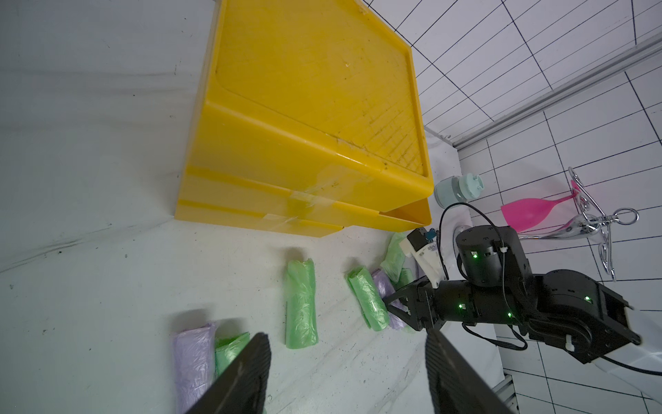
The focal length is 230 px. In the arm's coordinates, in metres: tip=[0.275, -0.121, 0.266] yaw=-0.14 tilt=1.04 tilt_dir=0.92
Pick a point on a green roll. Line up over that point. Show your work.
Green roll: at (300, 275)
Where the gripper would land: (208, 318)
Gap right in the picture ≈ 0.095 m
Gap up in the picture ≈ 0.050 m
Picture right, in the arm's axes = (cos(yaw), sin(yaw)) = (cos(-0.14), sin(-0.14)) = (0.990, -0.140)
Picture up, in the arm's axes = (-sin(yaw), cos(yaw)) = (0.140, 0.990)
Move = gap right · picture right + gap up · picture up = 0.095 · (0.990, -0.140) + 0.050 · (0.140, 0.990) = (0.101, 0.036) m
Target = tip + move = (0.275, -0.121) + (0.101, 0.036) = (0.376, -0.085) m
Distance to move = √(0.101² + 0.036²) = 0.107 m
Already lined up (within 0.02 m)? 0.107 ≥ 0.02, so no
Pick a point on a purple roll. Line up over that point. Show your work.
Purple roll: at (380, 278)
Where the gripper would land: (208, 318)
Gap right in the picture ≈ 0.265 m
Gap up in the picture ≈ 0.057 m
Picture right, in the arm's axes = (cos(yaw), sin(yaw)) = (cos(-0.14), sin(-0.14)) = (0.990, -0.140)
Picture up, in the arm's axes = (-sin(yaw), cos(yaw)) = (0.140, 0.990)
Move = gap right · picture right + gap up · picture up = 0.265 · (0.990, -0.140) + 0.057 · (0.140, 0.990) = (0.270, 0.019) m
Target = tip + move = (0.275, -0.121) + (0.270, 0.019) = (0.545, -0.102) m
Distance to move = √(0.270² + 0.019²) = 0.271 m
Already lined up (within 0.02 m)? 0.271 ≥ 0.02, so no
